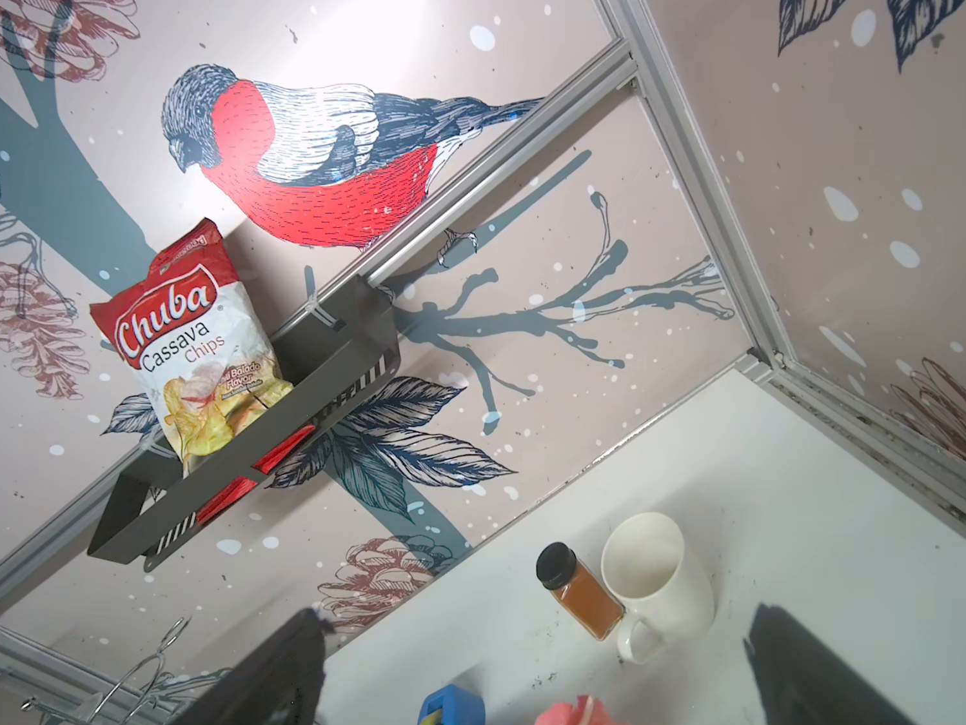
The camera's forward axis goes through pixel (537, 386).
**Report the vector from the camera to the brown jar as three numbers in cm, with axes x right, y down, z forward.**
(2.3, 17.8, 43.1)

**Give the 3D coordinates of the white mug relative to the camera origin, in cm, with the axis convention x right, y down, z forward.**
(11.0, 16.7, 43.7)

